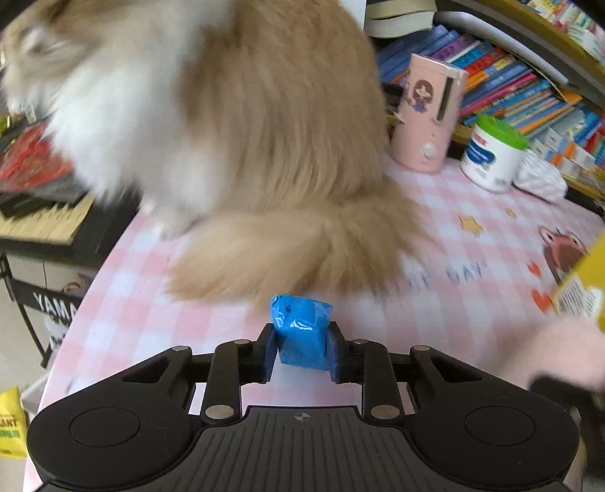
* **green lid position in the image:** column 502, row 132
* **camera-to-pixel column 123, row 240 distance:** 25 centimeters
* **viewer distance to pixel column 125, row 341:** 18 centimeters
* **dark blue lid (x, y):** not in frame
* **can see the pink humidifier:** yes
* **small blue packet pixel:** column 301, row 328
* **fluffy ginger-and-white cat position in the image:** column 226, row 132
